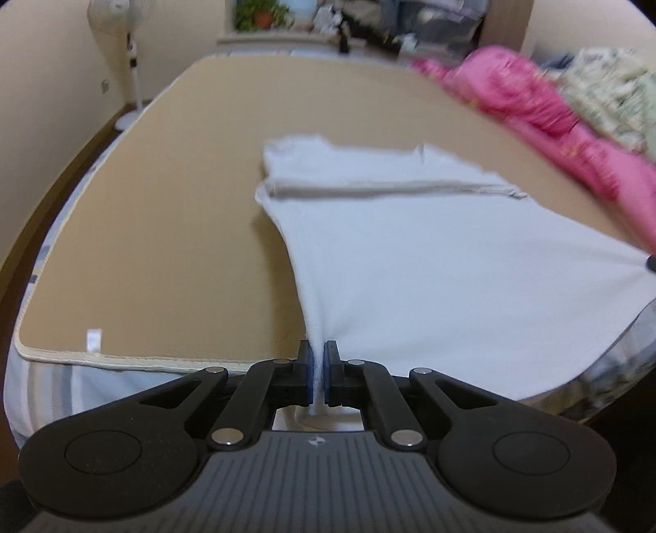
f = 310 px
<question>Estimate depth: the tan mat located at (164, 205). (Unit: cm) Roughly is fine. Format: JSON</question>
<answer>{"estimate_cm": 45}</answer>
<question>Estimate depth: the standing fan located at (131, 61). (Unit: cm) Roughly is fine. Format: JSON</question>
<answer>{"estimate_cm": 132}</answer>
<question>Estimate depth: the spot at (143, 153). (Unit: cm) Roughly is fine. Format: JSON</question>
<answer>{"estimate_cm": 56}</answer>
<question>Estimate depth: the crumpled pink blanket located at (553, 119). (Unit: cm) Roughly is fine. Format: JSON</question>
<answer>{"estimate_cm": 86}</answer>
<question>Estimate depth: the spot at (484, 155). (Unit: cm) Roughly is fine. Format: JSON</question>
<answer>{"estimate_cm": 75}</answer>
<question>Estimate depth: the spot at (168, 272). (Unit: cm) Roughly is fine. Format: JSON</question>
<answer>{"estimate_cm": 37}</answer>
